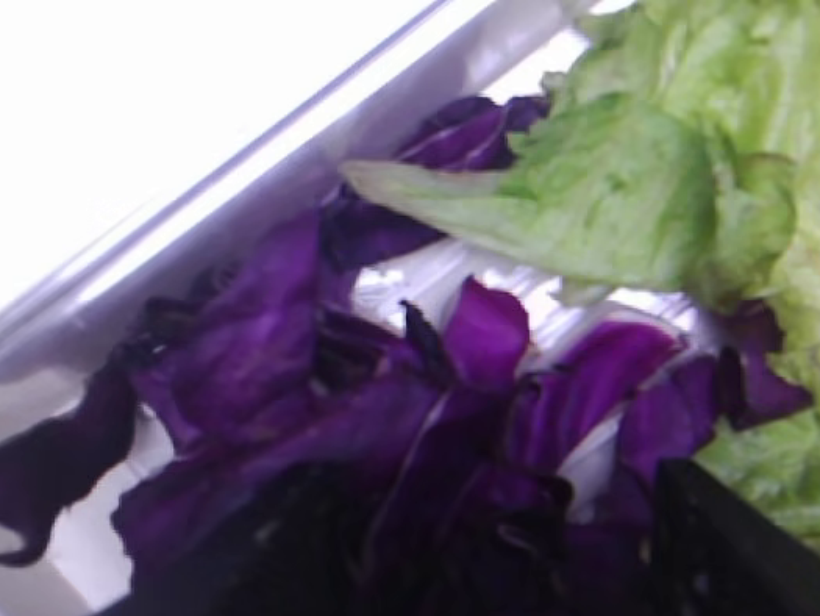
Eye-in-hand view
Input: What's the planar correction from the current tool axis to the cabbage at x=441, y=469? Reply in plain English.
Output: Move 0.9 cm to the left and 0.4 cm up.
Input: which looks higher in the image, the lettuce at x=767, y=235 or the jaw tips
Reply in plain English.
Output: The lettuce at x=767, y=235 is higher in the image.
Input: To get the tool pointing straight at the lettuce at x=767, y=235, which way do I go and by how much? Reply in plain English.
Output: Jog 4.0 cm to the right and 4.3 cm up.
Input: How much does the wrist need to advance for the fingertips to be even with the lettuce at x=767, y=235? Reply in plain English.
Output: Approx. 0.8 cm.
